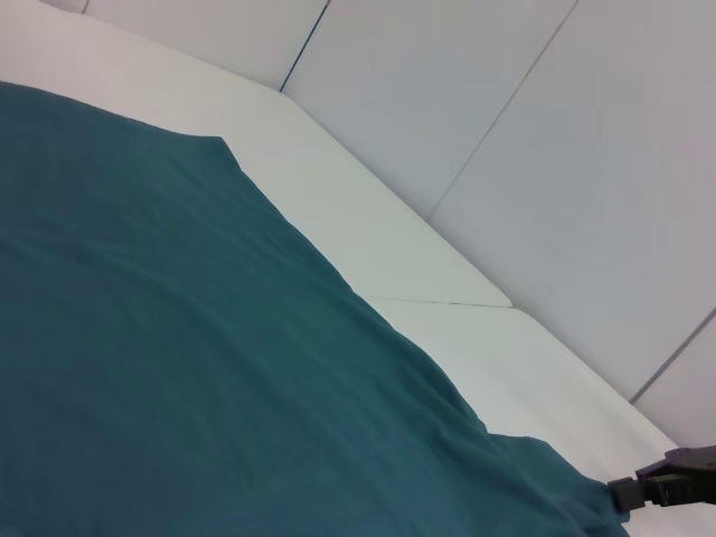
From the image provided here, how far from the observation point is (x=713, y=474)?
0.50 metres

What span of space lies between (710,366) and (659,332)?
0.213ft

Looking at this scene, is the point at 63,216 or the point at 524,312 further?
the point at 524,312

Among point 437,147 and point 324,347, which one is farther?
point 437,147

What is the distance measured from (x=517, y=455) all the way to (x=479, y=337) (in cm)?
21.5

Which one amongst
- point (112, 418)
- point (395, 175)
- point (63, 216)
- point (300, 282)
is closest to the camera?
point (112, 418)

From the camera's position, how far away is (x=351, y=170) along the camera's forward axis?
3.318 feet

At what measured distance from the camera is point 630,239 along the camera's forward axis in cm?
83.5

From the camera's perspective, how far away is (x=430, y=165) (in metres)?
1.01

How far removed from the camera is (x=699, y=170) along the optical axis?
2.589 ft

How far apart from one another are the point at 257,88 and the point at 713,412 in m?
0.79

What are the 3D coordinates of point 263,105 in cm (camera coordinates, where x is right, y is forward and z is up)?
(-13.1, 102.8, 25.2)

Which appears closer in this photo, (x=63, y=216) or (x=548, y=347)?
(x=63, y=216)

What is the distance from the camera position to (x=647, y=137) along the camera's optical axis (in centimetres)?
82.5

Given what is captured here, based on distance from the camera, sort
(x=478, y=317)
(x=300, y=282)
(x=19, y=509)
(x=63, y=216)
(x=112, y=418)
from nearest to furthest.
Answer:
(x=19, y=509)
(x=112, y=418)
(x=63, y=216)
(x=300, y=282)
(x=478, y=317)

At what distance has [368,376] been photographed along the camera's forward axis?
20.11 inches

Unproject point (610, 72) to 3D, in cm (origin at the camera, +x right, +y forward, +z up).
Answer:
(32.2, 85.2, 25.0)

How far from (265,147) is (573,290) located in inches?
17.05

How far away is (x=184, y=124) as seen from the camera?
29.80 inches

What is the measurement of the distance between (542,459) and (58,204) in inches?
15.96

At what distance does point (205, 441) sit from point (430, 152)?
73.6 cm

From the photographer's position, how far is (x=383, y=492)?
0.40 meters

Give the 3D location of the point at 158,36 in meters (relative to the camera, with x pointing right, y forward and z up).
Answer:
(-0.271, 0.970, 0.335)
